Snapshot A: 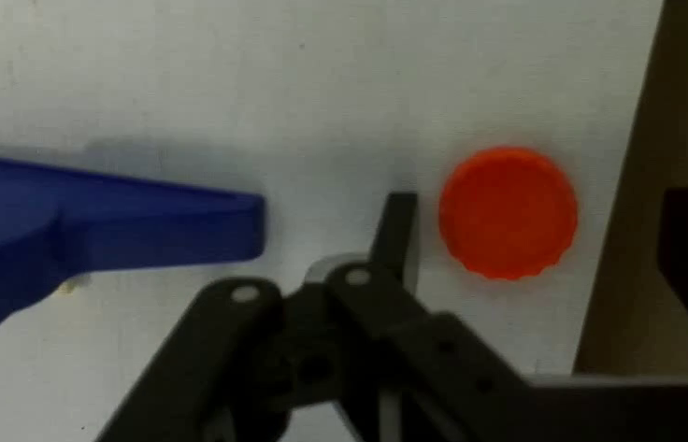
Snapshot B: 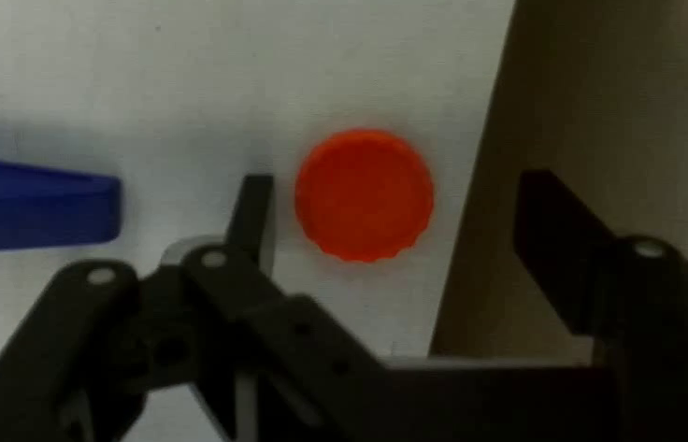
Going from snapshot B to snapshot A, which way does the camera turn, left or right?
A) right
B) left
B
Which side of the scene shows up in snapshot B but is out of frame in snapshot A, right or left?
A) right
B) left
A
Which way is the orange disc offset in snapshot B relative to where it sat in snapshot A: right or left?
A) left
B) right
A
